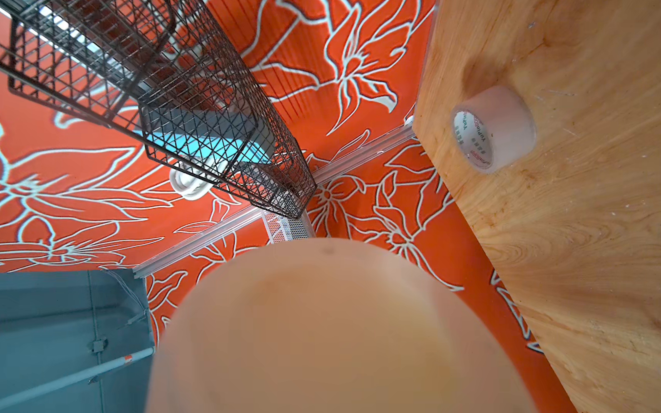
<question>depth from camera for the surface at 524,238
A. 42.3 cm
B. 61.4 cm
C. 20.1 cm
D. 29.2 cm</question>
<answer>A</answer>
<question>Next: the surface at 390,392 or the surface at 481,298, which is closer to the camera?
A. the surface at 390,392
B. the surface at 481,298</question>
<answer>A</answer>
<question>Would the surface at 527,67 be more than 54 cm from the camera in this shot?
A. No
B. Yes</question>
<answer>A</answer>
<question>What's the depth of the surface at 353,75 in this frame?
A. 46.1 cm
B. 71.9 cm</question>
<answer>A</answer>
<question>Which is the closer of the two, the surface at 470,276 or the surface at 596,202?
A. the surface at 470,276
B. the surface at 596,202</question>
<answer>B</answer>
